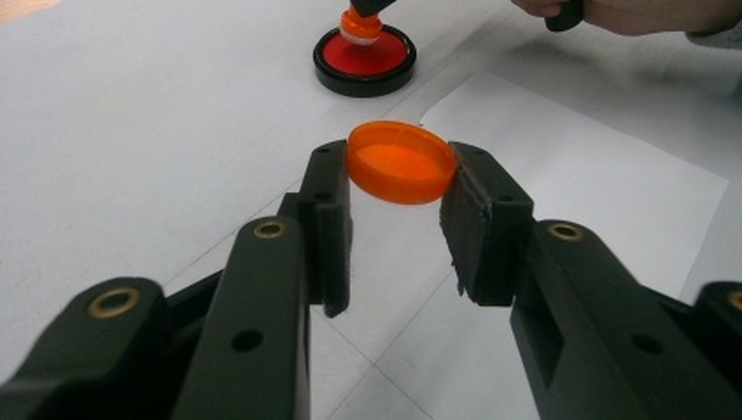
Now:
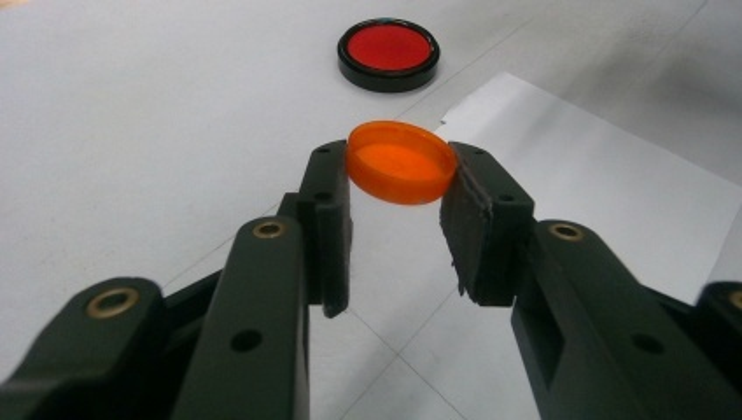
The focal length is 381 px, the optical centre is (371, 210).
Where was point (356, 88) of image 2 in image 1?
[332, 94]
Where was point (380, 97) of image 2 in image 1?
[357, 101]
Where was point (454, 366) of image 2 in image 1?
[433, 374]
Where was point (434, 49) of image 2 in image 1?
[411, 51]
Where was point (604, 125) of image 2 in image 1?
[583, 120]
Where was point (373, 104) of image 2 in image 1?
[350, 109]
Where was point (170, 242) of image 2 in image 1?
[146, 260]
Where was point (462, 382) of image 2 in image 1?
[442, 390]
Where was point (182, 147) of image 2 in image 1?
[158, 163]
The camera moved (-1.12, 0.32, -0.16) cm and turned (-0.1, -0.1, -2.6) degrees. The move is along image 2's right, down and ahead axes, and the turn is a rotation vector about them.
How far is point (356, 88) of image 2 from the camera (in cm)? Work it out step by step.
Same point in image 1: (332, 94)
Lens distortion: small
Corrected for the turn = (332, 94) rotated by (0.1, 0.1, 2.6) degrees = (338, 92)
Parallax in x = 338 - 356 = -18 px
Pixels from centre = 338 - 371 = -33 px
Depth = (focal length * move right - pixels from centre * move ahead) / parallax = (381 * (-1.12) - (-33) * (-0.16)) / (-18) = (-426.72 - 5.28) / (-18) = -432 / (-18) = 24.0 cm
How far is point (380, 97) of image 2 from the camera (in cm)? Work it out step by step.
Same point in image 1: (357, 101)
Lens distortion: small
Corrected for the turn = (357, 101) rotated by (0.1, 0.1, 2.6) degrees = (363, 100)
Parallax in x = 363 - 380 = -17 px
Pixels from centre = 363 - 371 = -8 px
Depth = (focal length * move right - pixels from centre * move ahead) / parallax = (381 * (-1.12) - (-8) * (-0.16)) / (-17) = (-426.72 - 1.28) / (-17) = -428 / (-17) = 25.2 cm
